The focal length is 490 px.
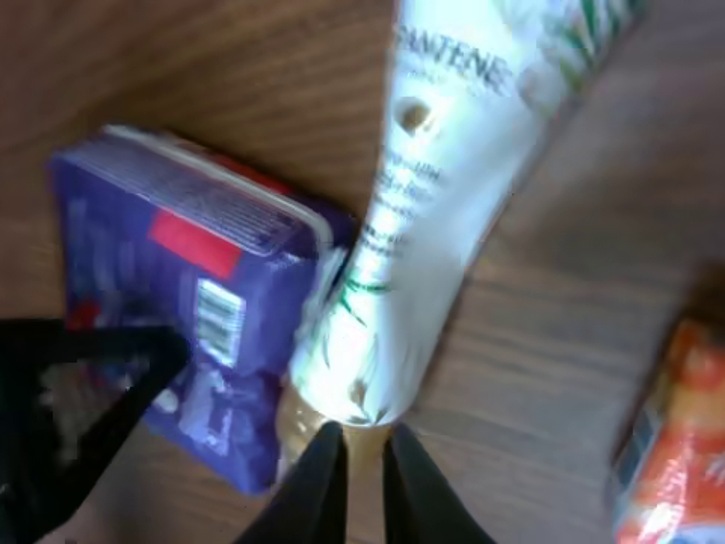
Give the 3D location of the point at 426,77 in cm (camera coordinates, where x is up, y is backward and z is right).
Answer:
(4.7, -11.8, 1.6)

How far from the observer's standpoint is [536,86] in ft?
0.387

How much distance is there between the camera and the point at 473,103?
0.386 feet

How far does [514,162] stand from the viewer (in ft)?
0.438

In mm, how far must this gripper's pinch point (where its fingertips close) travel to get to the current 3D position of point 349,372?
63

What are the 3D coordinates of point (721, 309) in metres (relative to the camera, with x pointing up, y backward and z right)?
(-0.011, -0.145, 0.107)

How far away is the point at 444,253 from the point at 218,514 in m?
0.288

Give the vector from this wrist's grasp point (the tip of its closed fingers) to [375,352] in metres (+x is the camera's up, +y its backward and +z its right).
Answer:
(0.009, -0.059, 0.004)

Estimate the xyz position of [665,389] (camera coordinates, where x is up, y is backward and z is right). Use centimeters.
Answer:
(-3.6, -15.1, 9.4)

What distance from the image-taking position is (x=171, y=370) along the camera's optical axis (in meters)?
0.198

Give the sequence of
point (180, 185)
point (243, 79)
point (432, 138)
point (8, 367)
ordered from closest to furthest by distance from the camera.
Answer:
1. point (432, 138)
2. point (8, 367)
3. point (180, 185)
4. point (243, 79)

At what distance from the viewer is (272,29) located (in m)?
0.190

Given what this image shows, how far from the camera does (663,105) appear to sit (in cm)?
13.5

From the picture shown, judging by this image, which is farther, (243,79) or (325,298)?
(243,79)

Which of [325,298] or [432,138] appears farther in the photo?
[325,298]

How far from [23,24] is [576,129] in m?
0.295

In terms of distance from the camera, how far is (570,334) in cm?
17.1

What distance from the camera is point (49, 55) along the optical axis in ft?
0.871

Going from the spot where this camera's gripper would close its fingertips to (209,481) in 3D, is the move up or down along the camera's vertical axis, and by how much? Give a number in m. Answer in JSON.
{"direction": "down", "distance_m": 0.107}

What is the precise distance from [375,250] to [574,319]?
8.0cm

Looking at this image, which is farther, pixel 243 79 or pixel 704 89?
pixel 243 79

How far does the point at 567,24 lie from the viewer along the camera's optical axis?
0.368 feet

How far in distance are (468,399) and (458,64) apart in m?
0.135

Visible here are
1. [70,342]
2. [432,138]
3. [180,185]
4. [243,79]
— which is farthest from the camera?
[243,79]

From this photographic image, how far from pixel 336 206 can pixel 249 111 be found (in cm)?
5.7

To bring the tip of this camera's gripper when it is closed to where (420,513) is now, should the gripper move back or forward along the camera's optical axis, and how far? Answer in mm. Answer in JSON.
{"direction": "back", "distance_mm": 34}

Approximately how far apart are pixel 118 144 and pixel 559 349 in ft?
0.627
